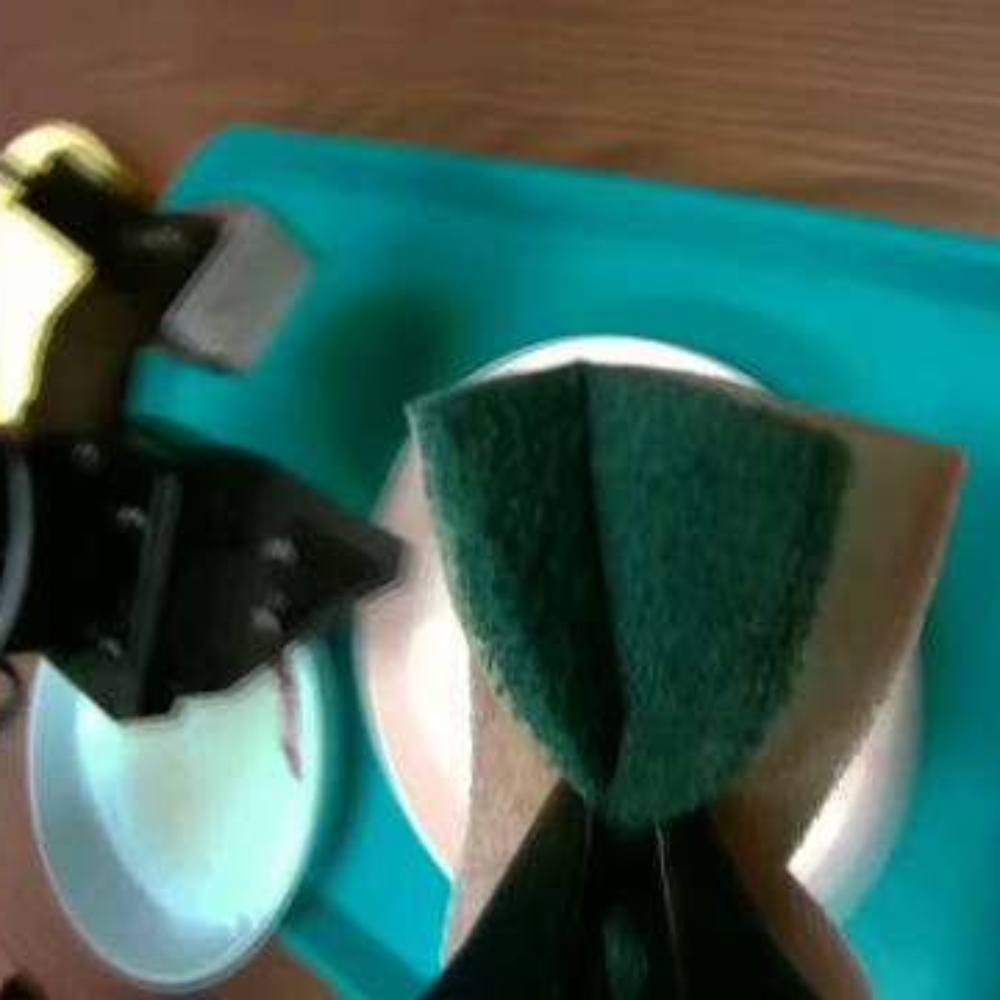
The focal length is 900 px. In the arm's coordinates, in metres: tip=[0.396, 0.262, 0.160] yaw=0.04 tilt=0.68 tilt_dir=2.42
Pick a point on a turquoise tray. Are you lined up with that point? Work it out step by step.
Turquoise tray: at (976, 343)
Where the gripper would land if lowered vertically: (934, 642)
Error right in the image ≈ 0.010 m
Error up in the image ≈ 0.079 m
Image right, in the arm's axes = (cos(yaw), sin(yaw)) = (cos(0.04), sin(0.04)) = (0.999, 0.040)
Image up, in the arm's axes = (-sin(yaw), cos(yaw)) = (-0.040, 0.999)
Move = error right × image right + error up × image up = 0.010 × (0.999, 0.040) + 0.079 × (-0.040, 0.999) = (0.007, 0.079) m
Goal = tip + move = (0.396, 0.262) + (0.007, 0.079) = (0.403, 0.341) m
Length of the move = √(0.007² + 0.079²) = 0.079 m
Lined up (within 0.02 m)? 0.079 ≥ 0.02, so no
